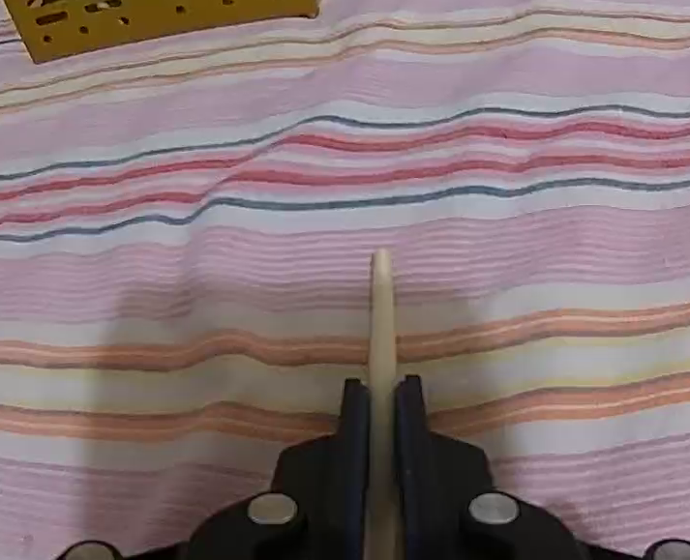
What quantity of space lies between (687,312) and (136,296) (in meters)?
0.143

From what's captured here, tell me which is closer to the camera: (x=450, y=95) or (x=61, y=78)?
(x=450, y=95)

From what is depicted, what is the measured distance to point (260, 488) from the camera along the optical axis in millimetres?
122

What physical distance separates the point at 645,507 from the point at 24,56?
0.321 meters

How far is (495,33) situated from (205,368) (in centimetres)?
15.6

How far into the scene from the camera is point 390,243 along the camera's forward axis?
155 mm

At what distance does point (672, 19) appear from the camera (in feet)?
0.648

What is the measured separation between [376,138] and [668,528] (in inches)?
5.24

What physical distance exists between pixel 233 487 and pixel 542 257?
3.63 inches

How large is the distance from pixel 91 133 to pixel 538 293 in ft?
0.550

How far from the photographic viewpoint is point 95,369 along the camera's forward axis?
14.6cm

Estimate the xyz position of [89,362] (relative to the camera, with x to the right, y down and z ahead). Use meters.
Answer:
(-0.068, 0.022, 0.147)

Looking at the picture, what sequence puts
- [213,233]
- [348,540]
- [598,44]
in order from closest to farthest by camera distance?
[348,540], [213,233], [598,44]

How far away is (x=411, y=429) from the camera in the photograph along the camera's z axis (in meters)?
0.099

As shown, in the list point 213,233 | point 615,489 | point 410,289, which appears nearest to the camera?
point 615,489

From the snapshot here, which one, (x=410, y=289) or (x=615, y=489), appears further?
(x=410, y=289)

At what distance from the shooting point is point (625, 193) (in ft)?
0.499

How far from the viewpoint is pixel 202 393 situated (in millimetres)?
138

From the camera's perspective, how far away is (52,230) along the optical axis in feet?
0.587

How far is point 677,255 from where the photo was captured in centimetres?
13.8

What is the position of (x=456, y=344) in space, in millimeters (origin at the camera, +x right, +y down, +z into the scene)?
(25, 15, 135)

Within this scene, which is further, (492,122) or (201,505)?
(492,122)

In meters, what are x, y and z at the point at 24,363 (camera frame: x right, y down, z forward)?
(-0.090, 0.025, 0.150)
